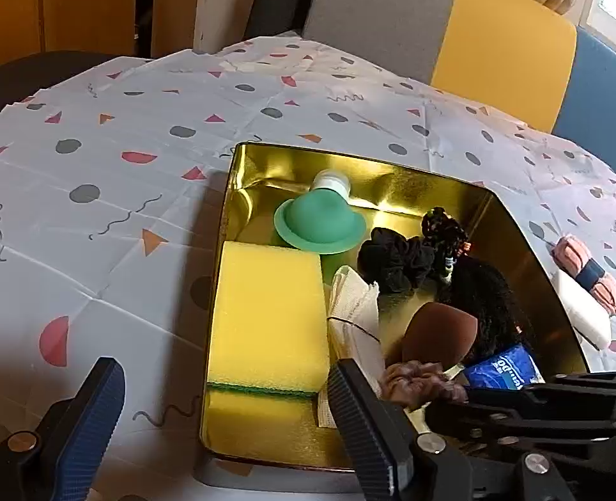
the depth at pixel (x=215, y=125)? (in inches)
about 18.1 in
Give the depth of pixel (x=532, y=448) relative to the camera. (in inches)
about 4.8 in
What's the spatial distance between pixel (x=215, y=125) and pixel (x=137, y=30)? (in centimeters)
about 88.9 cm
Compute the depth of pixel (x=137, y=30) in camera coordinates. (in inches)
about 40.4 in
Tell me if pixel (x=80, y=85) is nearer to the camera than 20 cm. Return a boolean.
false
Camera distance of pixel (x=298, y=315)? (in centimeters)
about 24.0 cm
